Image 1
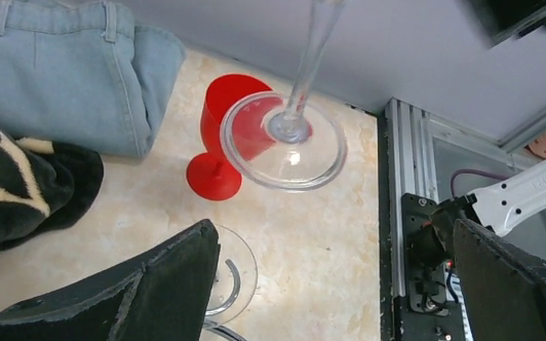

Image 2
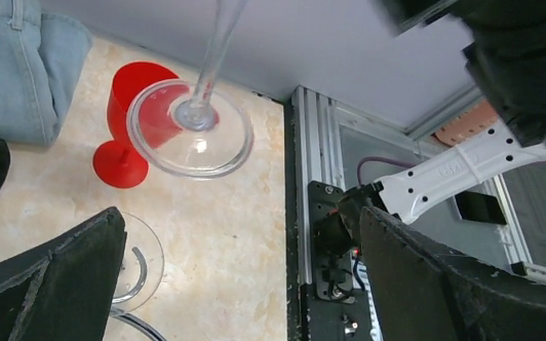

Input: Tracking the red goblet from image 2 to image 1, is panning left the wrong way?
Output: yes
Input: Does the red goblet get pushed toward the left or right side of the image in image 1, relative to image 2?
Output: right
